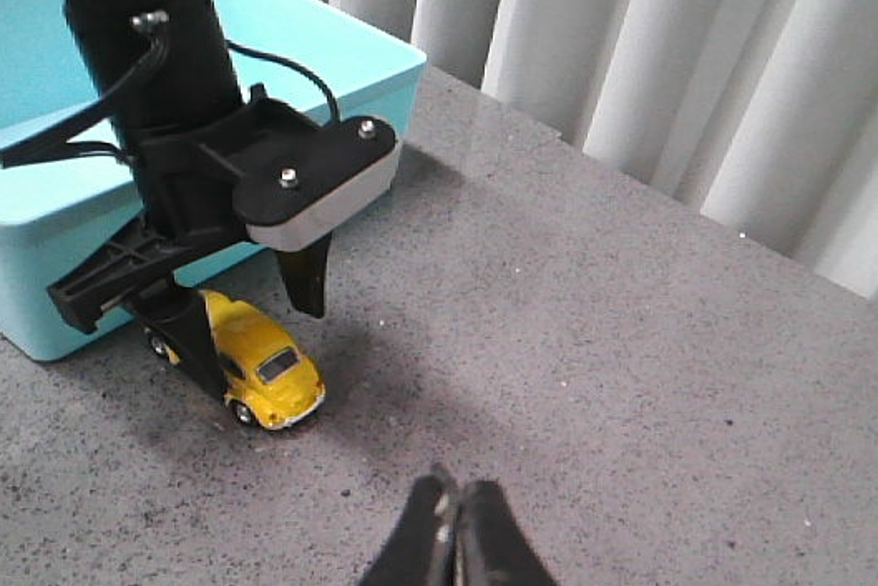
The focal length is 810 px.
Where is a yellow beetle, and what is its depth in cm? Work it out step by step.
Pixel: (276, 384)
Endpoints: (256, 309), (281, 427)
Apparent size = √((281 - 256)² + (427 - 309)²) = 121 px
True size ≈ 6.7 cm
Depth = focal length × true size / apparent size = 810 × 6.7 / 121 = 44.9 cm
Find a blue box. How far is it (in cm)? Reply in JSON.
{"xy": [10, 231], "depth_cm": 36.7}
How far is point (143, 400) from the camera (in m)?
0.431
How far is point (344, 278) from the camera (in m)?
0.536
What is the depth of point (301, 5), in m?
0.612
